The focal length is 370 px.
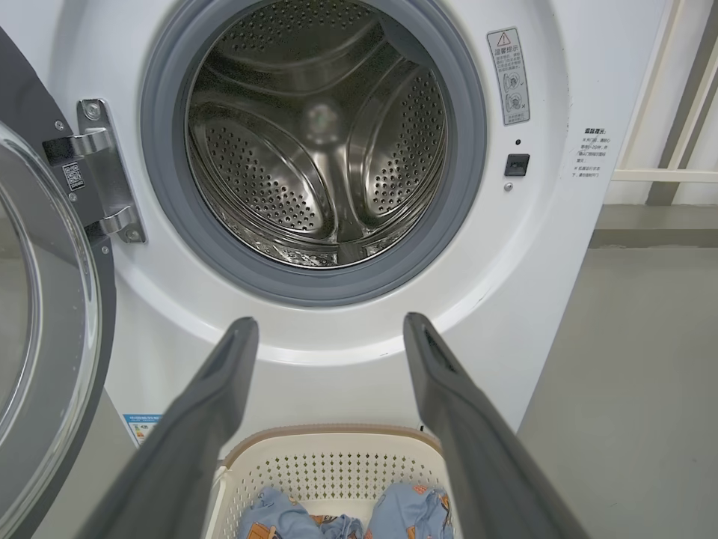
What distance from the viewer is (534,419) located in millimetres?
641

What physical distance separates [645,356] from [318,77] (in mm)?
850

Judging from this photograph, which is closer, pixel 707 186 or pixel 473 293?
pixel 473 293

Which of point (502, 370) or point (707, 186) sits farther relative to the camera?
point (707, 186)

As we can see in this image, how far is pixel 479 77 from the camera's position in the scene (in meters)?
0.318

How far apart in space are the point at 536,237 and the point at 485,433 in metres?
0.357

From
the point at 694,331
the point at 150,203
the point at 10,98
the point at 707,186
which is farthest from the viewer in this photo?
the point at 707,186

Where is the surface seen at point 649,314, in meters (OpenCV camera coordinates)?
(0.708, 0.111, 0.913)

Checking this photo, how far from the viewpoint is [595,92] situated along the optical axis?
12.42 inches

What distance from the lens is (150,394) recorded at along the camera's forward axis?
0.449 metres

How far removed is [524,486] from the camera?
5.9 cm

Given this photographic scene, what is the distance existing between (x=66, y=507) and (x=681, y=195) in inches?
77.65

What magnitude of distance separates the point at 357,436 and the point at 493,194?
33.1 cm

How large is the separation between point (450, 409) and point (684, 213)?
172.5 centimetres

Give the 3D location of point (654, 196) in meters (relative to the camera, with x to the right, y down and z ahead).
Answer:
(1.136, -0.281, 1.429)

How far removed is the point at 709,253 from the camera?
3.924ft

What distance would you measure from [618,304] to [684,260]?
422mm

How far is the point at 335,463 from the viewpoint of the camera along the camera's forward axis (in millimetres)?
485

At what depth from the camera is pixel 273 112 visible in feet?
2.035

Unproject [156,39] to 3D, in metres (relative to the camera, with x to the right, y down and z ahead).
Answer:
(-0.161, -0.183, 0.275)

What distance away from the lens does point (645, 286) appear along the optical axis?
1028mm

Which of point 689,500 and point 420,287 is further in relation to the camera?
point 689,500

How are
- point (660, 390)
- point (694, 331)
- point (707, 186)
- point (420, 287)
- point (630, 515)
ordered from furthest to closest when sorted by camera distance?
point (707, 186), point (694, 331), point (660, 390), point (630, 515), point (420, 287)
